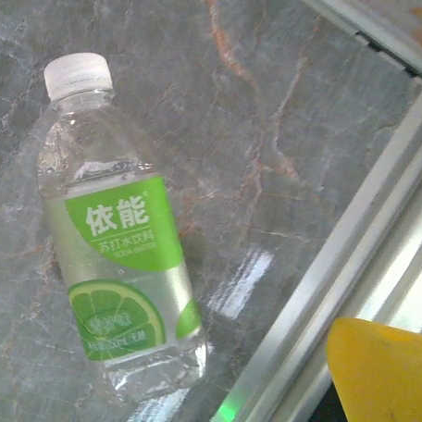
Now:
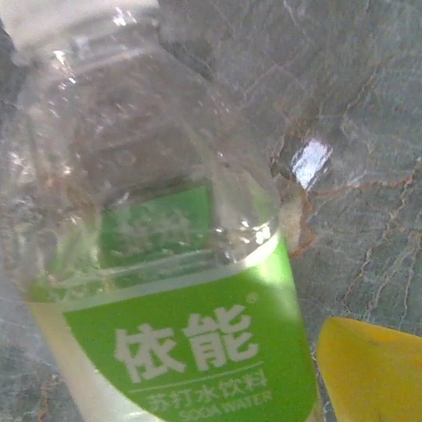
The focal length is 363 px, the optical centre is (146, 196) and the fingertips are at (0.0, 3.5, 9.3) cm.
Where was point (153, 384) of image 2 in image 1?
[102, 236]
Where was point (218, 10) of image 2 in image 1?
[143, 102]
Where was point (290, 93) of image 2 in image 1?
[176, 145]
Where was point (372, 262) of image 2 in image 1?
[223, 243]
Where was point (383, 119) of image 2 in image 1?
[222, 163]
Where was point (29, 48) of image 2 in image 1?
[58, 100]
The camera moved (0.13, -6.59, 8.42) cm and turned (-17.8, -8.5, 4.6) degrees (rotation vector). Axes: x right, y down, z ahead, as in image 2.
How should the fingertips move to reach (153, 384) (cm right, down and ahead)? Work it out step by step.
Same point in image 1: (102, 236)
Lens distortion: small
Corrected for the turn = (102, 236) rotated by (17.8, 8.5, -4.6) degrees = (155, 123)
Disparity in y = 123 - 384 = -261 px
Pixels from centre = 123 - 196 = -73 px
Depth = (focal length × move down - pixels from centre × move ahead) / disparity = (363 × (-6.59) - (-73) × 8.42) / (-261) = (-2392.17 - (-614.66)) / (-261) = -1777.51 / (-261) = 6.8 cm
Right of the camera = (x - centre x) × depth / focal length = (153 - 146) × 6.8 / 363 = 0.1 cm
Down from the camera = (y - centre y) × depth / focal length = (384 - 196) × 6.8 / 363 = 3.5 cm
From the fingertips = (right, down, depth) - fingertips = (0.1, 3.5, 6.8) - (0.0, 3.5, 9.3) = (0.1, 0.0, -2.5) cm
Would closing now pinch that exact spot? maybe
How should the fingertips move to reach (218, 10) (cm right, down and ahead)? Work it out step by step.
Same point in image 1: (143, 102)
Lens distortion: small
Corrected for the turn = (143, 102) rotated by (17.8, 8.5, -4.6) degrees = (187, -37)
Disparity in y = -37 - 10 = -47 px
Pixels from centre = -37 - 196 = -233 px
Depth = (focal length × move down - pixels from centre × move ahead) / disparity = (363 × (-6.59) - (-233) × 8.42) / (-47) = (-2392.17 - (-1961.86)) / (-47) = -430.31 / (-47) = 9.2 cm
Right of the camera = (x - centre x) × depth / focal length = (218 - 146) × 9.2 / 363 = 1.8 cm
Down from the camera = (y - centre y) × depth / focal length = (10 - 196) × 9.2 / 363 = -4.7 cm
From the fingertips = (right, down, depth) - fingertips = (1.8, -4.7, 9.2) - (0.0, 3.5, 9.3) = (1.8, -8.2, -0.1) cm
Would closing now pinch that exact spot? no
